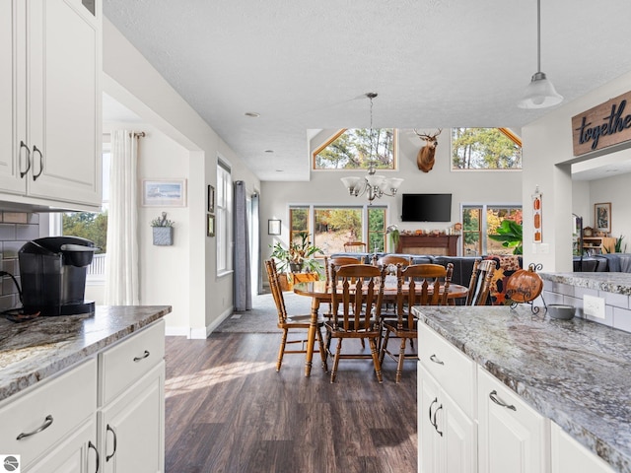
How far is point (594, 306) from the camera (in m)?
1.506
